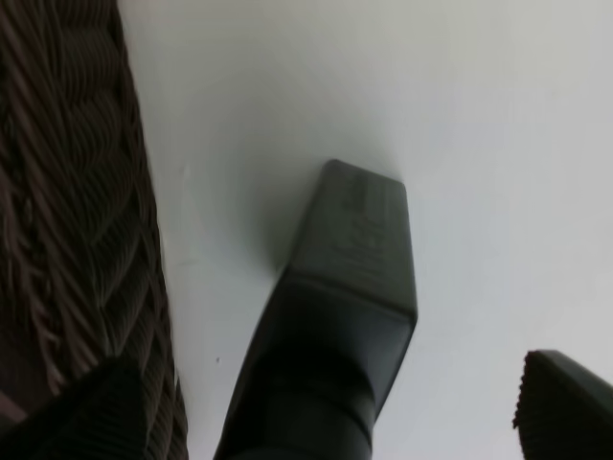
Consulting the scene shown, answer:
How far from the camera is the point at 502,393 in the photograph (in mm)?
257

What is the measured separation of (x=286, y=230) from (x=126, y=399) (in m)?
0.13

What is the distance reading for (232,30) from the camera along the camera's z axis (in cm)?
20.5

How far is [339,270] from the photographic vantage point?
14.1 centimetres

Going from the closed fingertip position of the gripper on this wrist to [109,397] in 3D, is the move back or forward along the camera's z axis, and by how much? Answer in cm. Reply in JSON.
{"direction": "back", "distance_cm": 1.9}

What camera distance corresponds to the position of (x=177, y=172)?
22.8cm

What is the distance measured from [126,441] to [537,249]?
0.568 ft

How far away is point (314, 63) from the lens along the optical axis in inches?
8.15

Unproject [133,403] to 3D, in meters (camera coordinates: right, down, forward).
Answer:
(-0.035, 0.034, 0.116)

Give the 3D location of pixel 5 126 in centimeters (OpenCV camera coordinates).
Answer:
(-6.4, -2.2, 12.3)

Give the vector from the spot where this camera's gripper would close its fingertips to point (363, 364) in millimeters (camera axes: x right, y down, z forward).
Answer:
(9, 1, 15)

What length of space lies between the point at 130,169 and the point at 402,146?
0.10 m

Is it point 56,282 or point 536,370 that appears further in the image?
point 56,282

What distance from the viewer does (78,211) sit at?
141 millimetres

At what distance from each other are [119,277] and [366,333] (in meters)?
0.09

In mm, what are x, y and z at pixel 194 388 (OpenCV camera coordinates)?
(-54, 72, 270)

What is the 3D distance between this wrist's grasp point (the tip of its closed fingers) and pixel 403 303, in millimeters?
26

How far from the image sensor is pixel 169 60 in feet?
0.69

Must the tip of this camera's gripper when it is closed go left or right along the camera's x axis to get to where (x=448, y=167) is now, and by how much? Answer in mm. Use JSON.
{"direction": "right", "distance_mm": 48}

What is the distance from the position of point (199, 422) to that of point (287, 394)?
6.72 inches

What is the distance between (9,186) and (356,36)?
0.12m

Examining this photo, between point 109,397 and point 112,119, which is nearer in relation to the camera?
point 109,397

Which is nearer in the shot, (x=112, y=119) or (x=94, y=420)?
(x=94, y=420)

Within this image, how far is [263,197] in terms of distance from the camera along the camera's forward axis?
0.23 metres

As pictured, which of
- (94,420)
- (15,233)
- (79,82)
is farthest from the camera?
(79,82)

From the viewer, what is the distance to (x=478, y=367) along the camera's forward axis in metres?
0.25

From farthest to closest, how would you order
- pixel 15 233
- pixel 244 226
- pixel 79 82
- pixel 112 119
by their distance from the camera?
pixel 244 226, pixel 112 119, pixel 79 82, pixel 15 233
